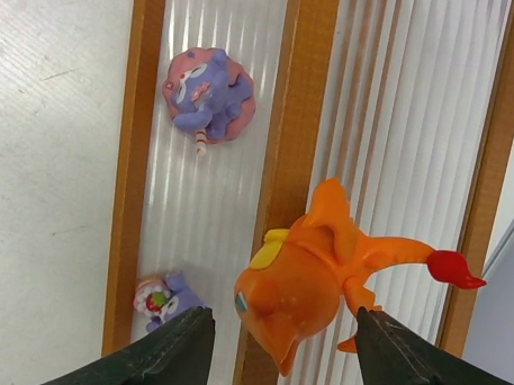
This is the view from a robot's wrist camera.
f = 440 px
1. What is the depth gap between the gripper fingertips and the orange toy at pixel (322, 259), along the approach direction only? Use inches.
Looking down the gripper's axis, the fingertips are behind the orange toy at pixel (322, 259) by 0.7 inches.
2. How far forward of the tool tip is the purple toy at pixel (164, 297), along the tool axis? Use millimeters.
Depth-wise, along the approach, the purple toy at pixel (164, 297) lies in front of the fingers by 83 millimeters.
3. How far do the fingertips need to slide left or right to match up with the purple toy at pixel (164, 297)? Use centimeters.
The side offset from the fingertips to the purple toy at pixel (164, 297) works out to 8.1 centimeters left.
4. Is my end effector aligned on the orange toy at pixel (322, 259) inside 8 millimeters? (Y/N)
N.
